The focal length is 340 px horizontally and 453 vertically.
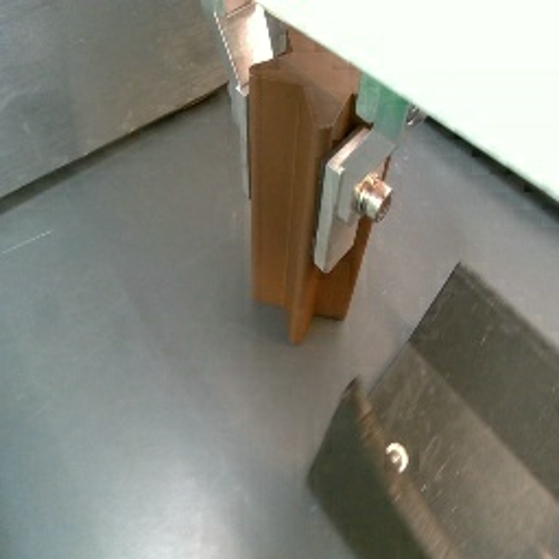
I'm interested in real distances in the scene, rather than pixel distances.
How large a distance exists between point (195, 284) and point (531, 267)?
0.698ft

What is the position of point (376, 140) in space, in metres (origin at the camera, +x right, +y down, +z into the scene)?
(0.036, -0.037, 0.119)

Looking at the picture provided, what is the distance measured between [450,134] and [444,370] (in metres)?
0.175

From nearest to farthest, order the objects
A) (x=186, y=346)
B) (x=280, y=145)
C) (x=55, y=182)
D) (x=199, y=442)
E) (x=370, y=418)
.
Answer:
1. (x=370, y=418)
2. (x=280, y=145)
3. (x=199, y=442)
4. (x=186, y=346)
5. (x=55, y=182)

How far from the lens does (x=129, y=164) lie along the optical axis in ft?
0.783

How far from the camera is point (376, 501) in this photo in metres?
0.103

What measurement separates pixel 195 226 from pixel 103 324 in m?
0.070

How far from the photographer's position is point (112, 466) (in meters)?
0.151

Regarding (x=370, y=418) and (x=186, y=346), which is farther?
(x=186, y=346)

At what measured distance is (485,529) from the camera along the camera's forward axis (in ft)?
0.464

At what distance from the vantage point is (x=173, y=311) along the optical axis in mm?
188

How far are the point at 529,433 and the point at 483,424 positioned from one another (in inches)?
0.69

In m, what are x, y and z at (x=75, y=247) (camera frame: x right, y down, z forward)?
(-0.119, -0.015, 0.204)

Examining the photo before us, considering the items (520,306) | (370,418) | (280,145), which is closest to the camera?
(370,418)

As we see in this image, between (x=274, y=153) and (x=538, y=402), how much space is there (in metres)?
0.143

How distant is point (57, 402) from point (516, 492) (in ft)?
0.693

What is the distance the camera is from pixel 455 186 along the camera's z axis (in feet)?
0.820

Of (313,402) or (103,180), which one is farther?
(103,180)

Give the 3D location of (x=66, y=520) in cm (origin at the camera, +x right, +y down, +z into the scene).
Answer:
(-8.5, 7.4, 14.0)

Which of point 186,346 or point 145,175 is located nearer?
point 186,346

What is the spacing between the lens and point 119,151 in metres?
0.244

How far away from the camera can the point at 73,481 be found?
14.7 cm

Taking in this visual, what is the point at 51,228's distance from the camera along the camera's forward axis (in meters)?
0.209
